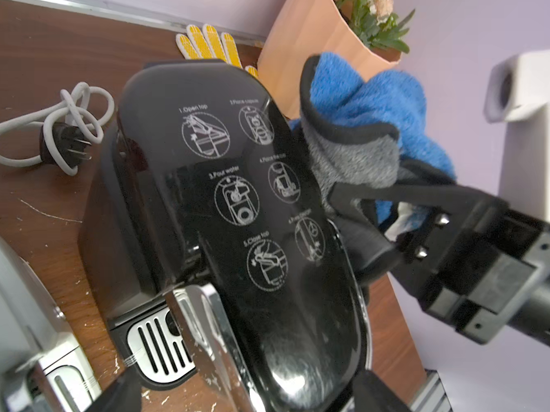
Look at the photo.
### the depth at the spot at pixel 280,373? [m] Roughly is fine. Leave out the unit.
0.12

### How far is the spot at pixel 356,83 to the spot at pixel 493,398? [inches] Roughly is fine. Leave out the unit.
25

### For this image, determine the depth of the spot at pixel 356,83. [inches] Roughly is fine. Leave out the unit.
7

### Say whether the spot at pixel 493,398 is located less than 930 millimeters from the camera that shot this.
yes

